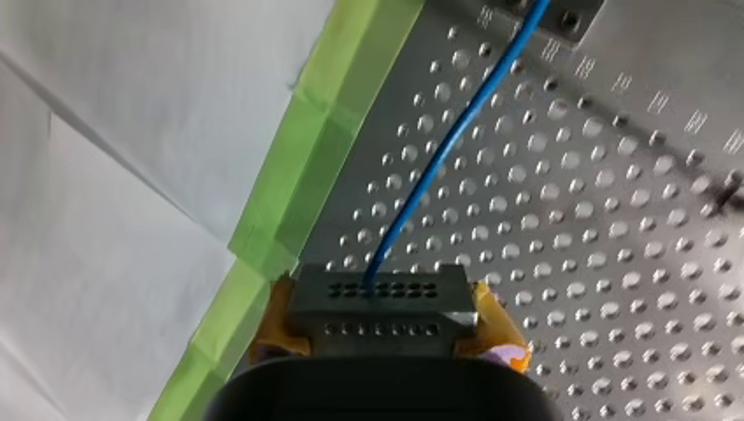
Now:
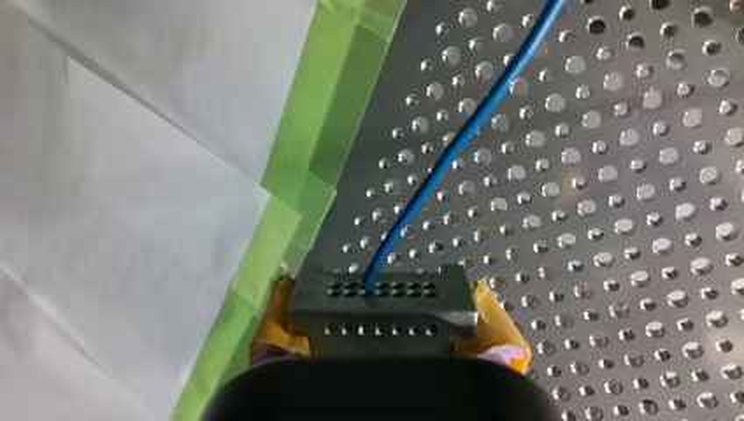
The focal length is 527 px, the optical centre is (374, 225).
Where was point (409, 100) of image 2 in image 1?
[369, 186]
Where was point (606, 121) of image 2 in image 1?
[538, 223]
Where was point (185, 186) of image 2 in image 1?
[155, 243]
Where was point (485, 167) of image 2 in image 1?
[433, 252]
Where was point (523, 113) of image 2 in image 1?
[468, 208]
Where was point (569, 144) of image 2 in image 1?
[506, 239]
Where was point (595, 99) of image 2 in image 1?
[529, 203]
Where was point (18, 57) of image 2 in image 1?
[2, 105]
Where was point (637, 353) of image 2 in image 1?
out of view
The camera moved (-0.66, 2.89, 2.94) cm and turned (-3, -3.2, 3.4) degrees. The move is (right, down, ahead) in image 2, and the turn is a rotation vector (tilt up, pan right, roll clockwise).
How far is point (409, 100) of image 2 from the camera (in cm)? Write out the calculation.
Same point in image 1: (369, 186)
Lens distortion: small
Corrected for the turn = (369, 186) rotated by (3, 3.2, -3.4) degrees = (395, 158)
Disparity in y = 158 - 100 = 58 px
Pixels from centre = 158 - 225 = -67 px
Depth = (focal length * move down - pixels from centre * move ahead) / disparity = (527 * 2.89 - (-67) * 2.94) / 58 = (1523.03 - (-196.98)) / 58 = 1720.01 / 58 = 29.7 cm
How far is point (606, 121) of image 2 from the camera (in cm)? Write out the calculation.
Same point in image 1: (538, 223)
Lens distortion: small
Corrected for the turn = (538, 223) rotated by (3, 3.2, -3.4) degrees = (570, 184)
Disparity in y = 184 - 121 = 63 px
Pixels from centre = 184 - 225 = -41 px
Depth = (focal length * move down - pixels from centre * move ahead) / disparity = (527 * 2.89 - (-41) * 2.94) / 63 = (1523.03 - (-120.54)) / 63 = 1643.57 / 63 = 26.1 cm
